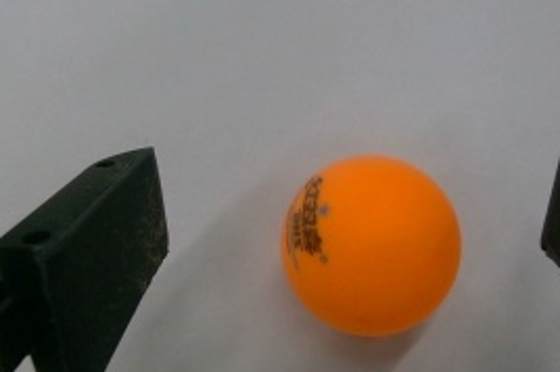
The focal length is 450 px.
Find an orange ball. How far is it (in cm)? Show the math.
Pixel: (370, 245)
Endpoints: (308, 182), (433, 308)
Apparent size = sqrt((433 - 308)^2 + (308 - 182)^2) = 177 px
Physical size: about 3.7 cm
Distance = focal length * physical size / apparent size = 450 * 3.7 / 177 = 9.4 cm
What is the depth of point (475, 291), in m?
0.121
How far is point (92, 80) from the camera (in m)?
0.133
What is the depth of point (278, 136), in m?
0.131
